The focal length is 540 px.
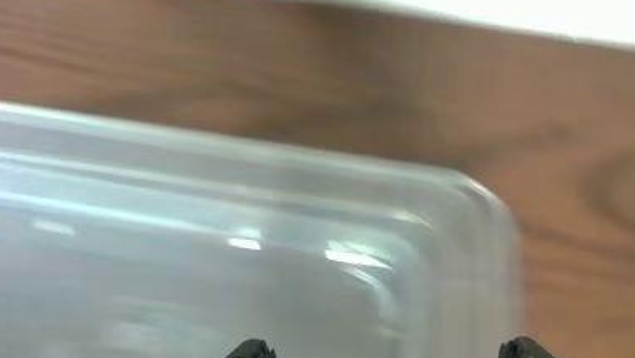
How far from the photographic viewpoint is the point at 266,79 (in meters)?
0.296

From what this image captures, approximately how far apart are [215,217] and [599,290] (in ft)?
0.670

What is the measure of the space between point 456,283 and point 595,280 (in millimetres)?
80

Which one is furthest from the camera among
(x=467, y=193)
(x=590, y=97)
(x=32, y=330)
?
(x=590, y=97)

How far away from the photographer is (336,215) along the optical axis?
275 mm

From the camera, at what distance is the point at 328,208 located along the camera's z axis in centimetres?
27.6

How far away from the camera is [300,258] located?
0.874 ft

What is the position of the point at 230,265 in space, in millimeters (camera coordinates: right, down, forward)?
(-40, 41, 263)

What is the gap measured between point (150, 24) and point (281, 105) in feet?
0.272

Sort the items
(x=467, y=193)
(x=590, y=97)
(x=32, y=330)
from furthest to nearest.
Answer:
(x=590, y=97) → (x=467, y=193) → (x=32, y=330)

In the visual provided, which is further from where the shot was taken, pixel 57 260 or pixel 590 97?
pixel 590 97

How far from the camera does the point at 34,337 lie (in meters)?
0.248

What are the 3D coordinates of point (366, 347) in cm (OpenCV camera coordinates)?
(2.4, 8.0, 25.5)

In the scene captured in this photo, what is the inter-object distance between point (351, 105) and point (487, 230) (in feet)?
0.327

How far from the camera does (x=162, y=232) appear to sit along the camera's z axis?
0.266 meters

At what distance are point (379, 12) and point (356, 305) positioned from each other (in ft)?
0.555

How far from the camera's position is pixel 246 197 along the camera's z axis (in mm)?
274

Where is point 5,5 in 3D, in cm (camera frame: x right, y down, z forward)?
(-15.9, -8.9, 29.7)

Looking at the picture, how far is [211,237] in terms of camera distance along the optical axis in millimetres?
267

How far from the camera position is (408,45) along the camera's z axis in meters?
0.310

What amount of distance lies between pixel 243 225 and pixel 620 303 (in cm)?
20.3

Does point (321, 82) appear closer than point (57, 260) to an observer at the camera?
No

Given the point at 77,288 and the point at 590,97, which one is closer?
the point at 77,288
